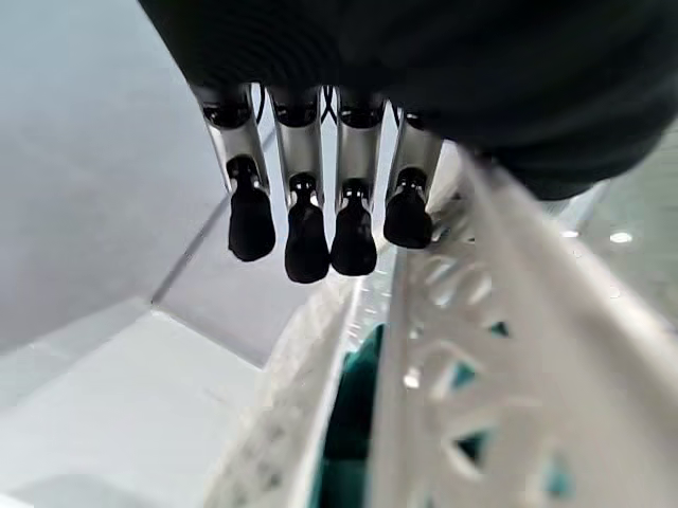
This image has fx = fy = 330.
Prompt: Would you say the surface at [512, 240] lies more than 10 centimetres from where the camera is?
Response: no

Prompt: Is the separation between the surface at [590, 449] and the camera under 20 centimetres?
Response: yes

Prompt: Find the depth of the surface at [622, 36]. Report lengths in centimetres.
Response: 6.0

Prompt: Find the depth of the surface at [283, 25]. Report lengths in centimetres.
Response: 6.1

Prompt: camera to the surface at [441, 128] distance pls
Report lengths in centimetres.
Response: 8.6

